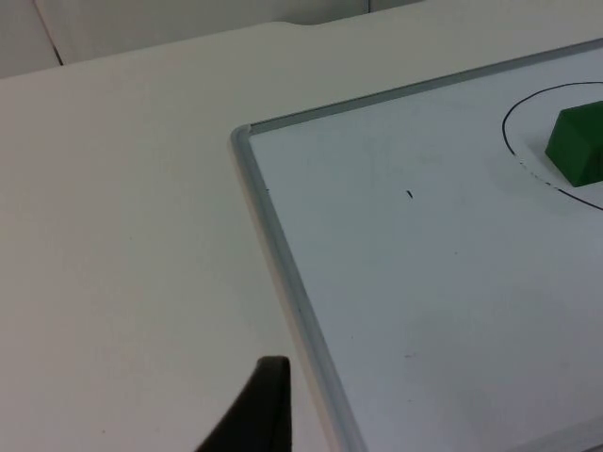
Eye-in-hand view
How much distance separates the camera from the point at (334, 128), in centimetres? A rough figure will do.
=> I'd estimate 59 cm.
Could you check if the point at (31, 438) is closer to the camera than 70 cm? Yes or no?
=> yes
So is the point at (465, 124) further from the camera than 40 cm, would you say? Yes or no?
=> yes
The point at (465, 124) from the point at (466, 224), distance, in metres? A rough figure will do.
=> ~0.14 m
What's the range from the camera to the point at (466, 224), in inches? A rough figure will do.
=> 19 in or so.
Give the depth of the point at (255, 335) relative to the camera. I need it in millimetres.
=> The point at (255, 335) sits about 434 mm away.
